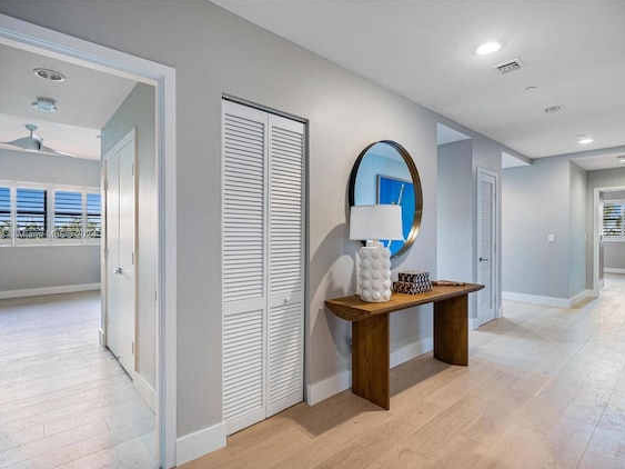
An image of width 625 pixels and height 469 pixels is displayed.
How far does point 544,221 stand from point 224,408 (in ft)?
19.4

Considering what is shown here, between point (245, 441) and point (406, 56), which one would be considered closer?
point (245, 441)

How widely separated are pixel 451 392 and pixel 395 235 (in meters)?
1.29

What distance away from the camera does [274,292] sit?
89.4 inches

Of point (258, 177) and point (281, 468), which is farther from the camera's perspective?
point (258, 177)

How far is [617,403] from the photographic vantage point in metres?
2.41

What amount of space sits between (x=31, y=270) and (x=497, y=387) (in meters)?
7.38

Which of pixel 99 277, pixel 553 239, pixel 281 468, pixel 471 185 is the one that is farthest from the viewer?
pixel 99 277

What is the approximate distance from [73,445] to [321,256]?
1.87 m

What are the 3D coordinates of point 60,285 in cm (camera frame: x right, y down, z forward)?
(-479, 96, 642)

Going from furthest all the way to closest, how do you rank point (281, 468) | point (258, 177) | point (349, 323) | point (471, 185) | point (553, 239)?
1. point (553, 239)
2. point (471, 185)
3. point (349, 323)
4. point (258, 177)
5. point (281, 468)

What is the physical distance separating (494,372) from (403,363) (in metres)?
0.76

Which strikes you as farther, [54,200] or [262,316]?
[54,200]

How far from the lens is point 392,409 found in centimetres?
234

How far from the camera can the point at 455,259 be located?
14.5ft

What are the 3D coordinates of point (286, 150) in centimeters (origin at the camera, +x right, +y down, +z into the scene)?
(-18, -58, 234)

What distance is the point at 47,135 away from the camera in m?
4.77

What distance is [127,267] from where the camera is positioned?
2.87 metres

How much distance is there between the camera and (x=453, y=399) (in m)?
2.48

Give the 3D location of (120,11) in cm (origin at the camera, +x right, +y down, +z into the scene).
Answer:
(-90, -104, 158)

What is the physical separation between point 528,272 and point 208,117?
238 inches

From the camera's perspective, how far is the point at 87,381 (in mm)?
2772

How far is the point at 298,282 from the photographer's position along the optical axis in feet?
7.90
